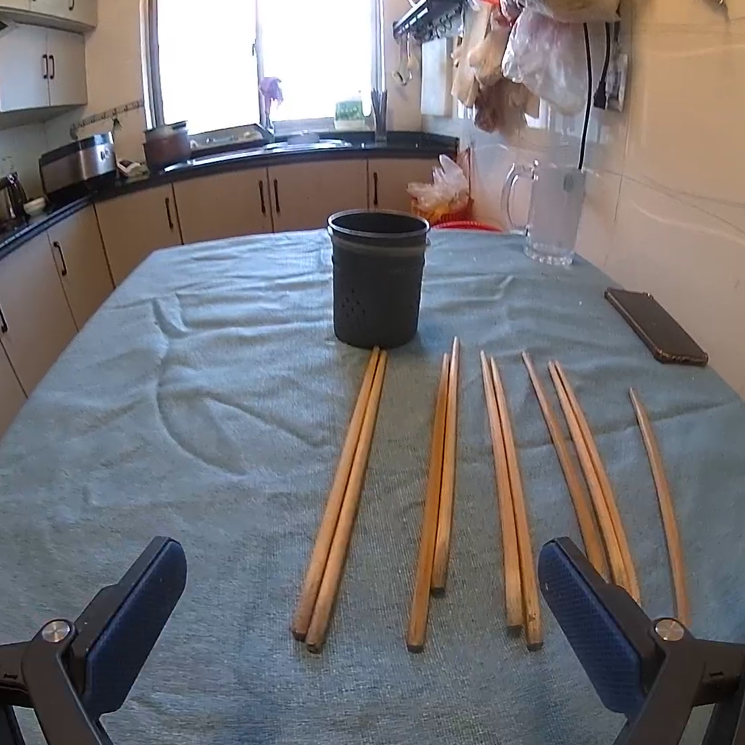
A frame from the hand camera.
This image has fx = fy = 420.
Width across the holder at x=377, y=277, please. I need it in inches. ~2.9 in
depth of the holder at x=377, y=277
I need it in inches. ~12.0 in
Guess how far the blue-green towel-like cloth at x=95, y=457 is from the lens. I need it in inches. ~9.7 in
